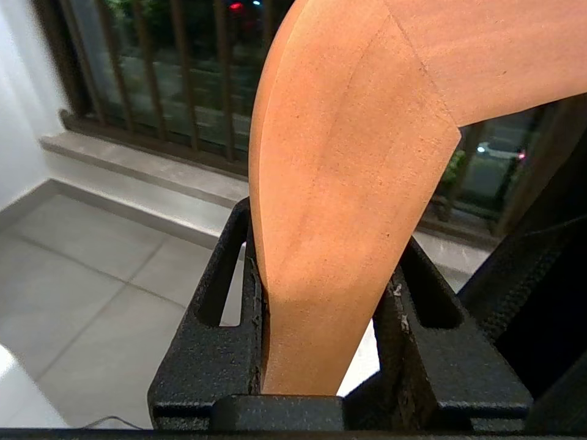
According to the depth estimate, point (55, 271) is 1.28 m from the camera.
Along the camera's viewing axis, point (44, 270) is 1.29 m out.
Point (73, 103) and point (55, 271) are 0.58 m apart.
